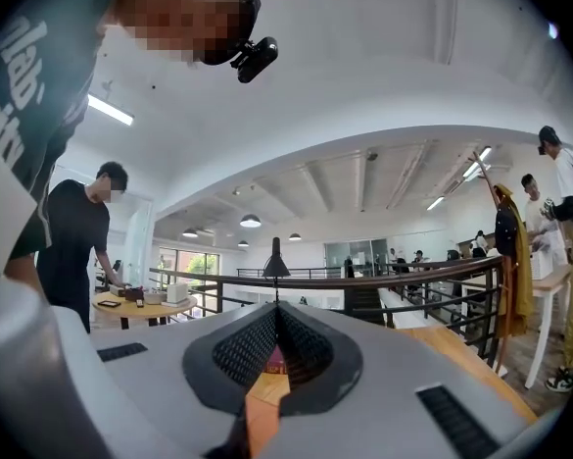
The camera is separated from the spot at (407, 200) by 510cm.
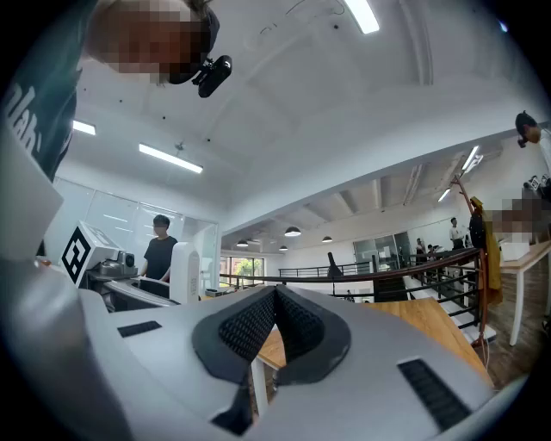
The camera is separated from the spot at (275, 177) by 254cm.
